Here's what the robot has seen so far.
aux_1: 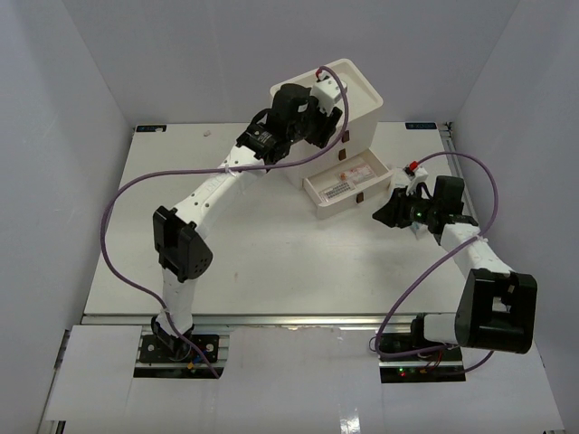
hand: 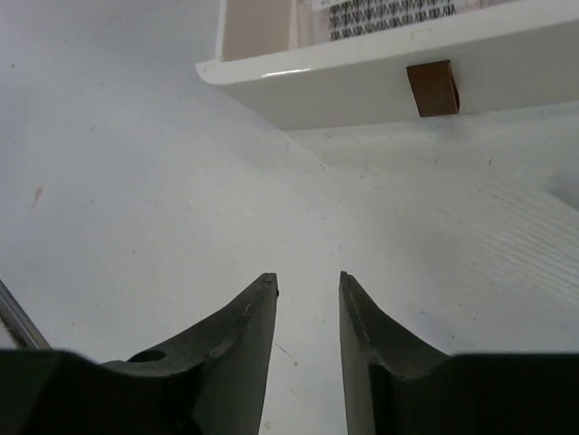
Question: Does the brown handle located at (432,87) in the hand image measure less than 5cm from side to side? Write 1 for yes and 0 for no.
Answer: 1

